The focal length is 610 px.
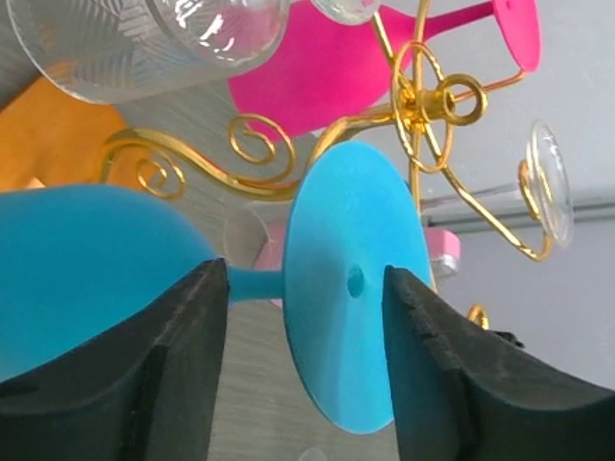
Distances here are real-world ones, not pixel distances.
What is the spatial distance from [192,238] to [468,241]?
92.9cm

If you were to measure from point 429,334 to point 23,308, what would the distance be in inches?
6.00

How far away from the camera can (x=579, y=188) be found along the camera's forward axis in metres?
0.93

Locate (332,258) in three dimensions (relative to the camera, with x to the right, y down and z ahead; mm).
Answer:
(6, 7, 149)

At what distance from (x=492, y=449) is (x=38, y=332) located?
17.2 cm

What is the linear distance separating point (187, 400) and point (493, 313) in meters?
0.97

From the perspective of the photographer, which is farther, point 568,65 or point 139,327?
point 568,65

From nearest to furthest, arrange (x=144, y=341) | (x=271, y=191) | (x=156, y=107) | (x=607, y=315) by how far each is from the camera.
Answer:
(x=144, y=341)
(x=271, y=191)
(x=156, y=107)
(x=607, y=315)

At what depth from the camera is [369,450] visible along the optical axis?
32.16 inches

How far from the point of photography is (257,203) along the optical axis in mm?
653

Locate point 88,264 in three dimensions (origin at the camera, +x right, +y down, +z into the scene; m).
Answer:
(-0.070, 0.010, 0.194)

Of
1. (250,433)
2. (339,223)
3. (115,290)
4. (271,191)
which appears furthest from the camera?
(250,433)

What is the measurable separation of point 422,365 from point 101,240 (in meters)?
0.13

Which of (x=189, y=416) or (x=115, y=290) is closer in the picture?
(x=189, y=416)

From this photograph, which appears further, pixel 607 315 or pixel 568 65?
pixel 607 315

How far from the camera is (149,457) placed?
0.08 meters

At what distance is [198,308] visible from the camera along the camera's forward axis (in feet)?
0.37

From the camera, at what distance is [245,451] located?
0.62 meters

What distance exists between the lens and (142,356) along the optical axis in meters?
0.09

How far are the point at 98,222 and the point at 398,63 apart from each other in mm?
129

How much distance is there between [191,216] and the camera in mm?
582

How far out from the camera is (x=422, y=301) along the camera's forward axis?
110mm

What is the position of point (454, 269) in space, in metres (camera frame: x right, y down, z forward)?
(0.146, 0.038, 0.603)
